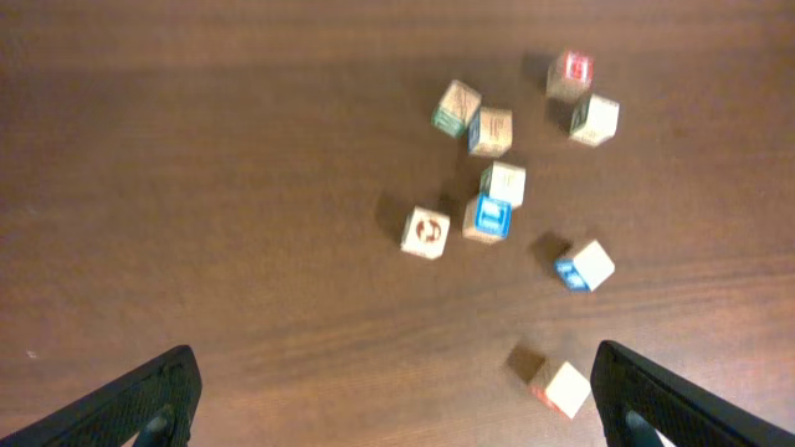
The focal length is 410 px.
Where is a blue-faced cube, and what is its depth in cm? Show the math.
Pixel: (584, 266)
Opposite edges: (565, 283), (605, 252)
Apparent size = sqrt((605 - 565)**2 + (283 - 252)**2) = 51 px
Real size ~ 4.3 cm
Distance from the camera = focal length * real size / apparent size = 410 * 4.3 / 51 = 34.6 cm
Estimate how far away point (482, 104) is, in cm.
39.4
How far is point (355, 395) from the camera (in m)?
0.319
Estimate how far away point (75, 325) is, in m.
0.294
